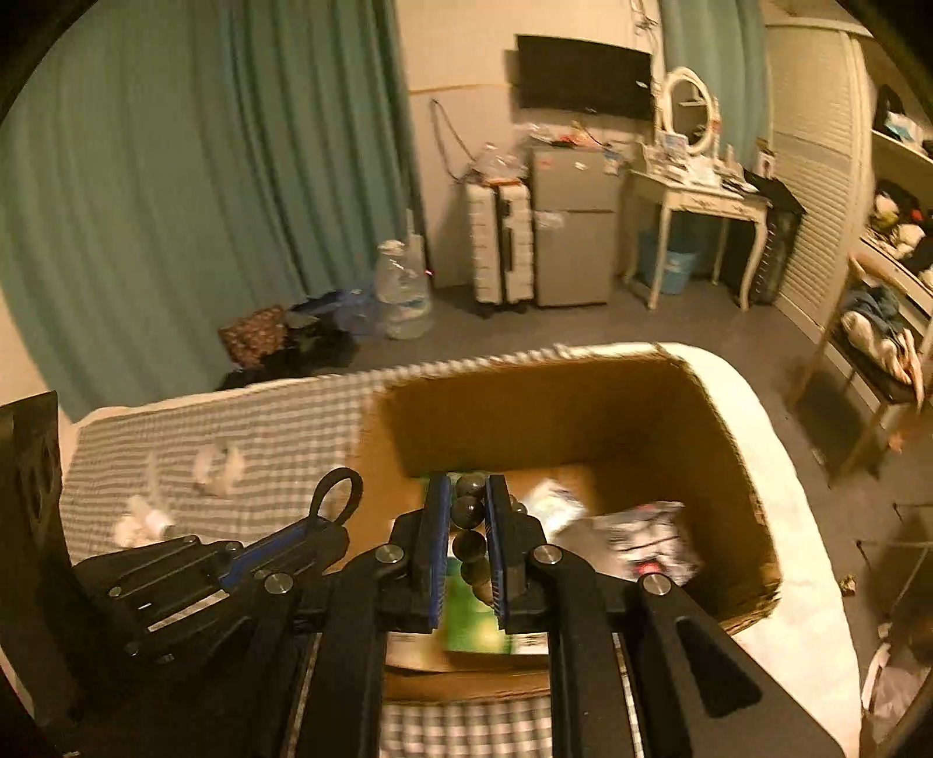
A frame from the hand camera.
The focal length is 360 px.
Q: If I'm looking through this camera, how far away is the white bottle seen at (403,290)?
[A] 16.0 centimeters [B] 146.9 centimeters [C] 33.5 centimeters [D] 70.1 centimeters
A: B
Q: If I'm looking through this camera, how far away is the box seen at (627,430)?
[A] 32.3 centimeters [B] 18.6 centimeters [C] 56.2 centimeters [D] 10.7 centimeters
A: A
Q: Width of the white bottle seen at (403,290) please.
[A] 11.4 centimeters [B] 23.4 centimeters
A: B
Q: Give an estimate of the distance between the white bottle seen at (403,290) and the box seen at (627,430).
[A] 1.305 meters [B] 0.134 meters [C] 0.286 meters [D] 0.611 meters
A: A
